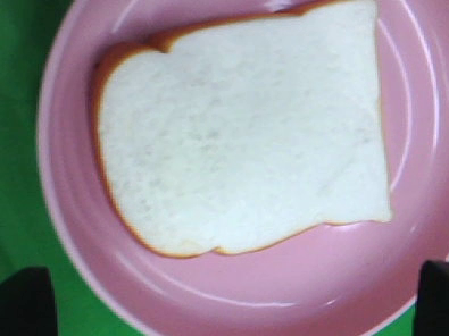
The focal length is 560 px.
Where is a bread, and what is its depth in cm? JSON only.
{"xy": [238, 125], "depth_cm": 23.2}
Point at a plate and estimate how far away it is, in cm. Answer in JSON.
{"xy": [296, 301], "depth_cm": 27.9}
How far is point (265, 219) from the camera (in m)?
0.248
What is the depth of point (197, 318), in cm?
25.7
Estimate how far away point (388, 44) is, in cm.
27.1
